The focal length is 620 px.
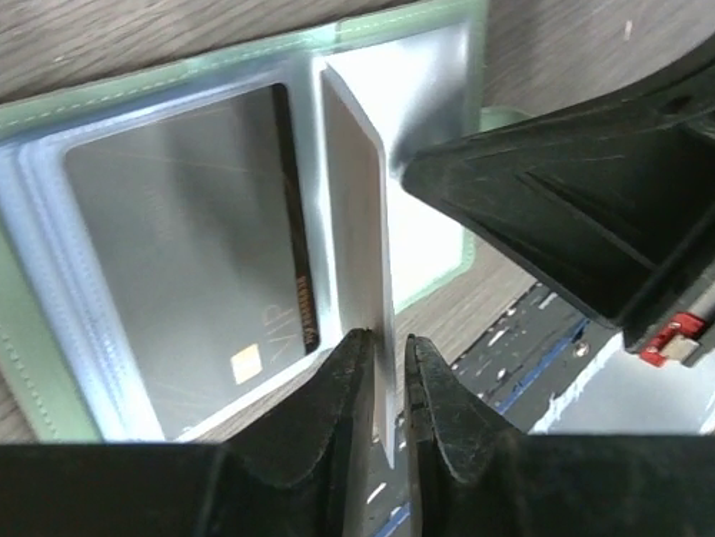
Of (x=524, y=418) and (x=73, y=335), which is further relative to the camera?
(x=524, y=418)

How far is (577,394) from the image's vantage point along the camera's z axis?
390mm

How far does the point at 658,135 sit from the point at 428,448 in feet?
0.396

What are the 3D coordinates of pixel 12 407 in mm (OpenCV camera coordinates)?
(-81, 33, 150)

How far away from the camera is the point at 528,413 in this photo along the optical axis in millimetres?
349

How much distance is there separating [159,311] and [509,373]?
211 mm

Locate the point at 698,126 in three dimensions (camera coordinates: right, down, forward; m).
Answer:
(0.085, -0.035, 0.148)

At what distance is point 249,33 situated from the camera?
0.151 meters

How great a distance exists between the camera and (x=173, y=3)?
137 millimetres

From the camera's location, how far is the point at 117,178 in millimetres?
143

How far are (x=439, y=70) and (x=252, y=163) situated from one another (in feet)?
0.236

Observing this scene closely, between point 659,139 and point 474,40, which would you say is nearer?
point 659,139

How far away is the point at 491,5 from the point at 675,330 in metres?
0.119

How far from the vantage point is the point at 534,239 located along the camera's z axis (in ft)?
0.613

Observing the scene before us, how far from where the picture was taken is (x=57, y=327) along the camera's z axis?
0.148 meters

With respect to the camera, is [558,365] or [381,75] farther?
[558,365]

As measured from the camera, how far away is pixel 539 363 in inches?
13.33

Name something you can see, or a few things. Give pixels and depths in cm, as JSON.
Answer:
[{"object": "silver credit card", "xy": [176, 249], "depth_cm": 16.0}]
